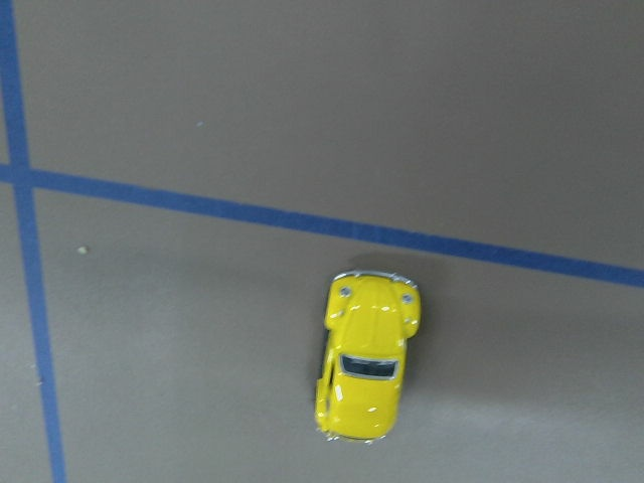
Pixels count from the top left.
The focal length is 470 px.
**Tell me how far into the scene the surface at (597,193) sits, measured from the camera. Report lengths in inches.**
9.0 in

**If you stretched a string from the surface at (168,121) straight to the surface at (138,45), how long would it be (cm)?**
3.4 cm

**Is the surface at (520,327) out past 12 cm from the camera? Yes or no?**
yes

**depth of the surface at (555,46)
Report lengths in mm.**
203 mm

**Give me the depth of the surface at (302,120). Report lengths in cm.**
21.9 cm

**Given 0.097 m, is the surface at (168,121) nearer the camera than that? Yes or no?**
no

